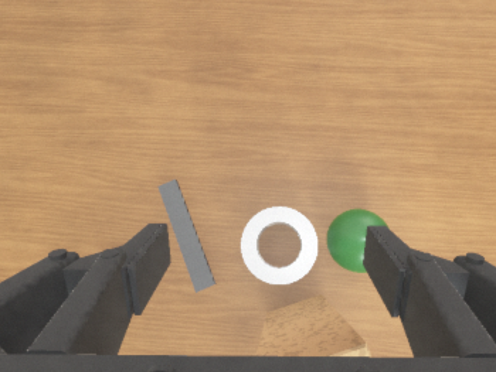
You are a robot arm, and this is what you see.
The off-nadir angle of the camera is 14°.
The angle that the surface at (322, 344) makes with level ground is 90°.
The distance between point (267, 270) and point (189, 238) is 6.5 centimetres.
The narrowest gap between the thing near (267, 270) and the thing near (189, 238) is 2.8 centimetres.
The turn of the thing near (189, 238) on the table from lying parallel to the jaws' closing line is 66°.
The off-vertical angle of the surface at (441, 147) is 90°.
